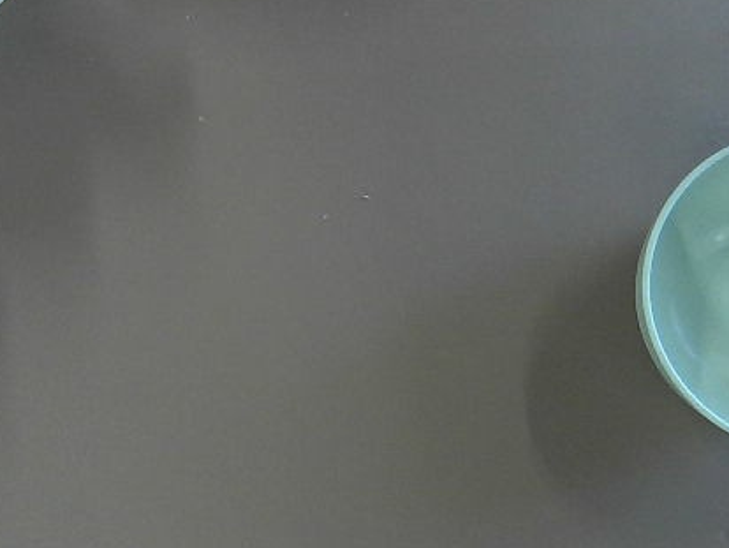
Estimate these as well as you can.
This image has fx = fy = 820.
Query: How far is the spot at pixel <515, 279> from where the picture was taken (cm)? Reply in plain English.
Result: Around 40.5 centimetres.
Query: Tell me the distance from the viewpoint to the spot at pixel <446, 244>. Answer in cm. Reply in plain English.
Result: Somewhere near 40.6 centimetres.
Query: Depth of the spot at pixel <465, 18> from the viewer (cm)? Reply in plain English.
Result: I'd say 41.9 centimetres.
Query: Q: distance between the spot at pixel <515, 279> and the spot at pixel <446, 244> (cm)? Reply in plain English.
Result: 3.8 centimetres or so.
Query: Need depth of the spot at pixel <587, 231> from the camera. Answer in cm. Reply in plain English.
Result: Close to 40.8 centimetres.
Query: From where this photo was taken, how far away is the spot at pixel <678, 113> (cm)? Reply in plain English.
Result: Its depth is about 41.6 centimetres.
